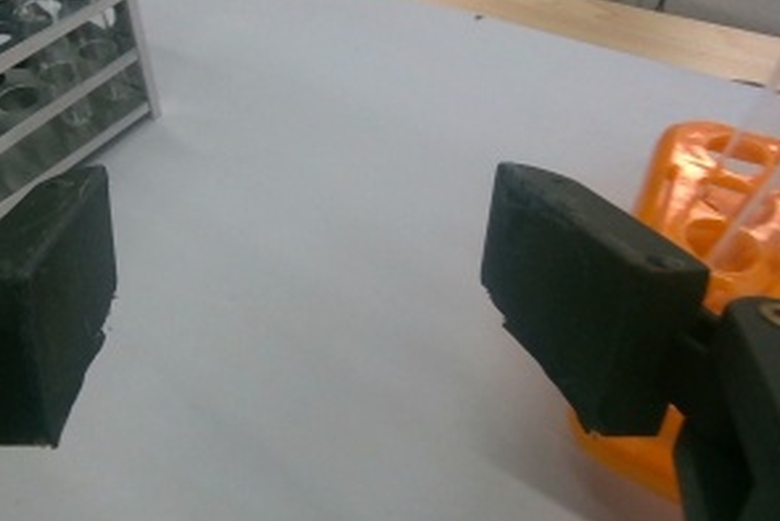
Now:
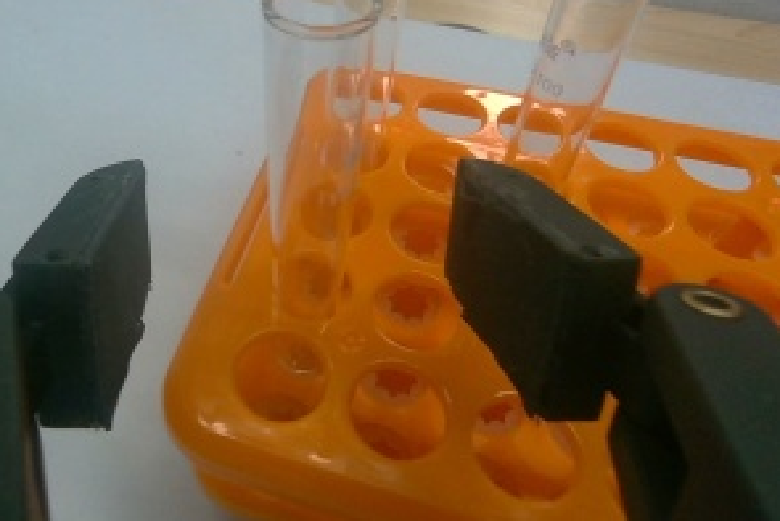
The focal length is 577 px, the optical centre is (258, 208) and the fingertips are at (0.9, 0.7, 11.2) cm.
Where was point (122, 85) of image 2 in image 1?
[441, 107]
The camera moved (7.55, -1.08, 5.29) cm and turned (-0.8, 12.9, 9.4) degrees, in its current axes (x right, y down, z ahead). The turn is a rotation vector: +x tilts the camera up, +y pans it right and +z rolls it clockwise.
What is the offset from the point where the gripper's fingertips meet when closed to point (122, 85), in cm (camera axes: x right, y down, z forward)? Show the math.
Match in image 1: (441, 107)
Lens distortion: small
Corrected for the turn = (441, 107) rotated by (0.8, -12.9, -9.4) degrees = (288, 86)
Shift in x = 288 - 122 = 166 px
Pixels from centre = 288 - 258 = 30 px
Depth = (focal length * move right - pixels from centre * move ahead) / shift = (577 * 7.55 - 30 * 5.29) / 166 = (4356.35 - 158.7) / 166 = 4197.65 / 166 = 25.3 cm
Right of the camera = (x - centre x) * depth / focal length = (122 - 258) * 25.3 / 577 = -6.0 cm
Down from the camera = (y - centre y) * depth / focal length = (85 - 208) * 25.3 / 577 = -5.4 cm
Offset = (right, down, depth) - fingertips = (-6.0, -5.4, 25.3) - (0.9, 0.7, 11.2) = (-6.9, -6.1, 14.1) cm
Between the fingers? no
